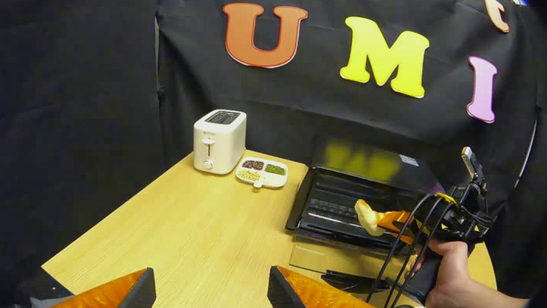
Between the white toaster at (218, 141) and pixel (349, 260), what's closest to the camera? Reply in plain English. Pixel (349, 260), I think.
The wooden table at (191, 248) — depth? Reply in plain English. The wooden table at (191, 248) sits about 17.6 inches away.
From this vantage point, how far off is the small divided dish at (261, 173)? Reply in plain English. 30.9 inches, roughly.
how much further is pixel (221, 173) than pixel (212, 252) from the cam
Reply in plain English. Depth difference is 11.5 inches.
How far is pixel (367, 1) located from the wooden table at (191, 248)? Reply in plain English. It comes to 44.8 inches.
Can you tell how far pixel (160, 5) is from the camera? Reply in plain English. Estimated at 30.6 inches.
